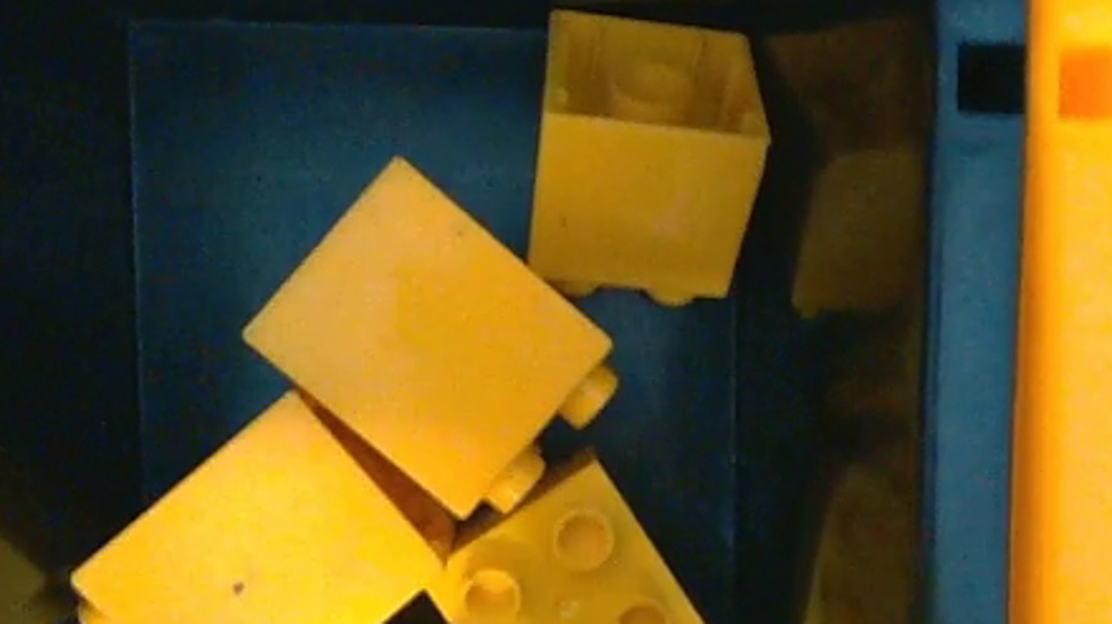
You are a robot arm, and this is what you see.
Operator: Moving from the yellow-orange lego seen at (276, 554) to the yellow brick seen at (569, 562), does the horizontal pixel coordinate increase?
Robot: Yes
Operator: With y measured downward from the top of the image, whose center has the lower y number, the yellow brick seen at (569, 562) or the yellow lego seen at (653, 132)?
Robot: The yellow lego
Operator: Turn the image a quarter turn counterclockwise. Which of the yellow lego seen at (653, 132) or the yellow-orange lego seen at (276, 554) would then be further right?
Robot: The yellow-orange lego
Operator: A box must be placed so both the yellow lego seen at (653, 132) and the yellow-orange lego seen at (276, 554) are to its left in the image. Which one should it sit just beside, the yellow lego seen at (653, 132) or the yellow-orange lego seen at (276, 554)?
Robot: The yellow lego
